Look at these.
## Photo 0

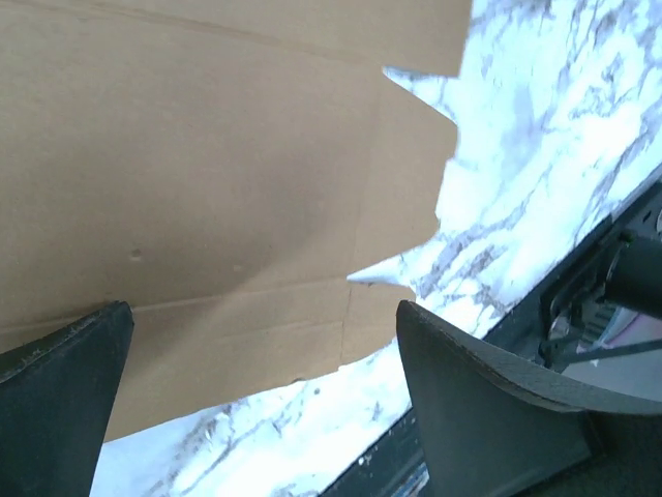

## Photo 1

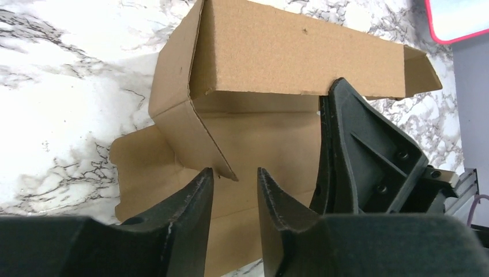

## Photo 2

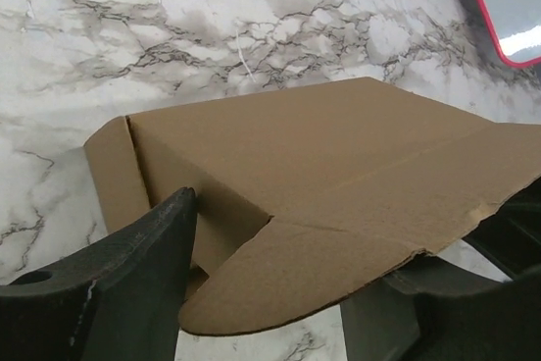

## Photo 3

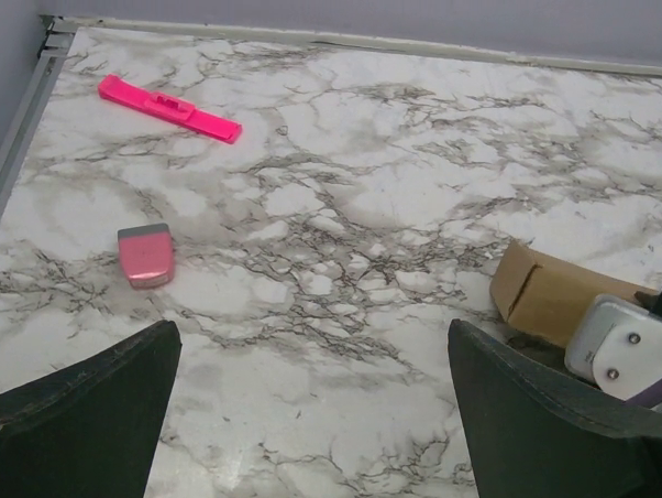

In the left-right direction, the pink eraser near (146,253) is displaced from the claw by 15.2cm to the left.
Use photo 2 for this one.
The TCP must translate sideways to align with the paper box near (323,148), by 2.4cm to the right.
